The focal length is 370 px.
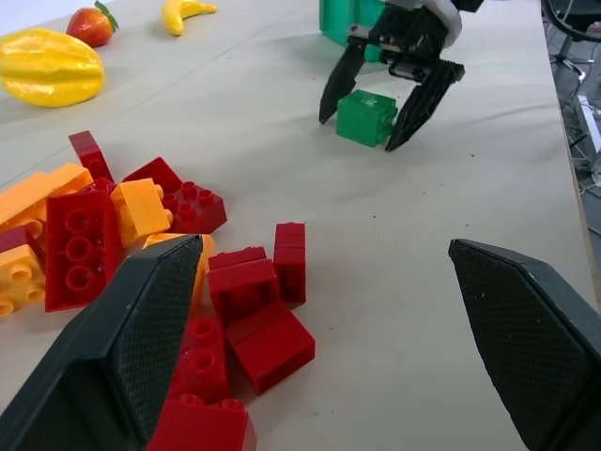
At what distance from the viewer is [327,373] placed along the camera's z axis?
0.523ft

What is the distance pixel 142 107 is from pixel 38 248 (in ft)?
0.75

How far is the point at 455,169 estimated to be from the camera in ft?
0.89

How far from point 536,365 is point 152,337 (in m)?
0.07

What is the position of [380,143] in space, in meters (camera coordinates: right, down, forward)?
(0.066, -0.068, 0.302)

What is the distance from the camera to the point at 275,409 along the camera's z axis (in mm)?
148

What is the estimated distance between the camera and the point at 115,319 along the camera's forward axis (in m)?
0.06

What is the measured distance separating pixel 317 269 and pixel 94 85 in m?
0.34

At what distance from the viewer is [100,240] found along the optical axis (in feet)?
0.65

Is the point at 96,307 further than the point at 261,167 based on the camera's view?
No

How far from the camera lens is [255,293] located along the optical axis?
0.560ft

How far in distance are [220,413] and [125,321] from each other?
0.08 m

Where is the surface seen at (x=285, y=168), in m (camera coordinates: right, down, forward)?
(-0.012, -0.044, 0.283)

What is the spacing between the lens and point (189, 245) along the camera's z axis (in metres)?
0.09

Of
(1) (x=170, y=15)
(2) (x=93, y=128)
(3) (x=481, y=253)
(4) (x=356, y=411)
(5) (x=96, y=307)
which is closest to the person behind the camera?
(5) (x=96, y=307)

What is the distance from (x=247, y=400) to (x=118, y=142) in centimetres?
26.9

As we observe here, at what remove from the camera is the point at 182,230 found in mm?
211

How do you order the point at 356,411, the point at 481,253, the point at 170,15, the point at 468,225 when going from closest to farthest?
1. the point at 481,253
2. the point at 356,411
3. the point at 468,225
4. the point at 170,15

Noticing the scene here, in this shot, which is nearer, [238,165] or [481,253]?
[481,253]

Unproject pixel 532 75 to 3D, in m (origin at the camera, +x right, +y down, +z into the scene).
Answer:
(0.254, -0.165, 0.399)

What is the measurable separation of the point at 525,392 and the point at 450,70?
0.27 metres

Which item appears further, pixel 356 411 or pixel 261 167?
pixel 261 167

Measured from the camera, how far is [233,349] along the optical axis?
0.516ft
